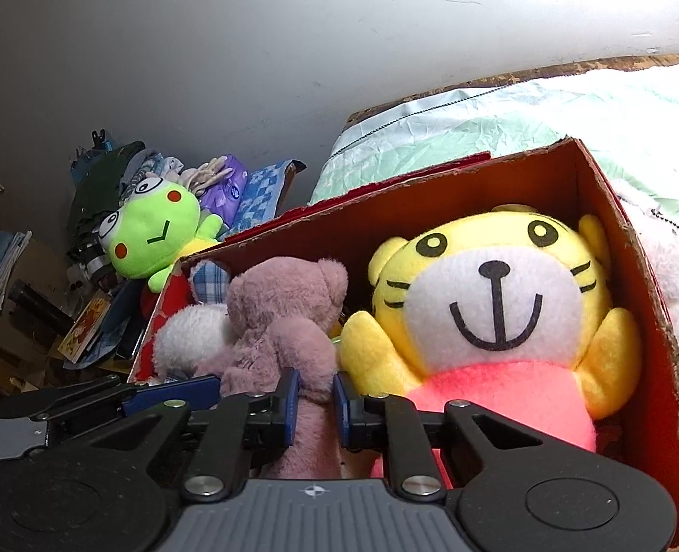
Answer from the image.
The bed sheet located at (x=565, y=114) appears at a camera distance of 35 cm.
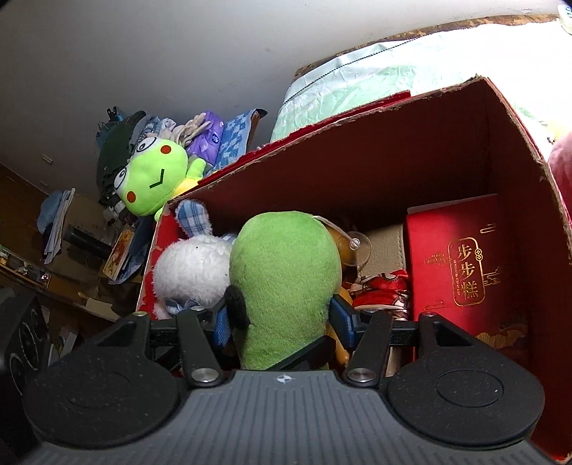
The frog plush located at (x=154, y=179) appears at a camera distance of 39 cm.
